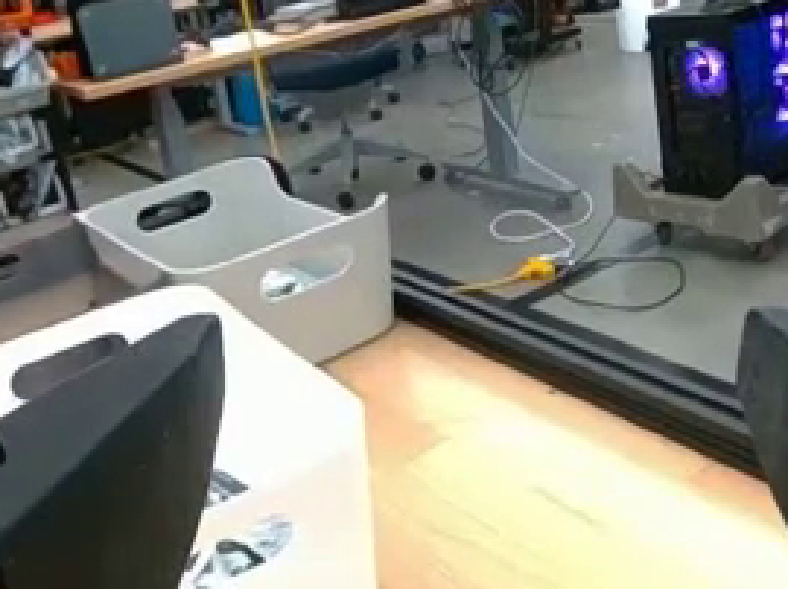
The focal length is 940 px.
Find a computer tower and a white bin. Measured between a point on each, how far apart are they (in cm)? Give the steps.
Computer tower: at (748, 109), depth ≈ 249.6 cm
White bin: at (211, 228), depth ≈ 69.1 cm
Offset in the image plane ≈ 111.1 cm
Depth offset = 249.6 - 69.1 = 180.5 cm
Straight-line distance = √(offset in the image plane² + depth offset²) = √(111.1² + 180.5²) = 212.0 cm
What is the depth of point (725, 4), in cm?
251.2
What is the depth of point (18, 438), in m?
0.07
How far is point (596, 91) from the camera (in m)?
3.99
